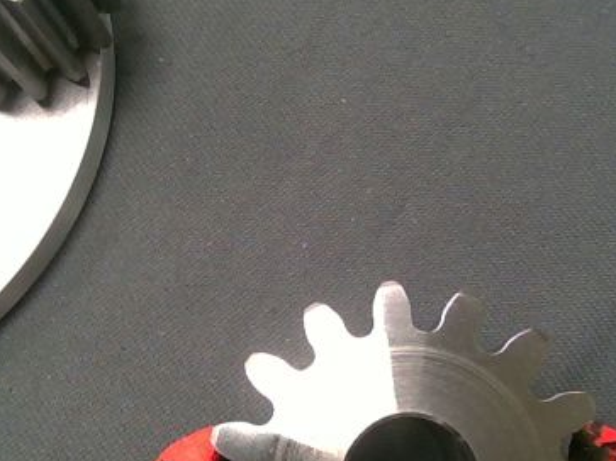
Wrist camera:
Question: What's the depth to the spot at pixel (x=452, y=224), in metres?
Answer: Close to 0.128 metres.

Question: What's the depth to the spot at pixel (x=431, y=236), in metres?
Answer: Close to 0.127 metres.

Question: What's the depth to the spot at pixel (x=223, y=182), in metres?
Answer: Close to 0.132 metres.

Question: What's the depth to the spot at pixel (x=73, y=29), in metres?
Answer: Close to 0.127 metres.

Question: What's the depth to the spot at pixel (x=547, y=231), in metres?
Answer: Close to 0.126 metres.

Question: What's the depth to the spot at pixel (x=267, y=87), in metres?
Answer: Close to 0.137 metres.

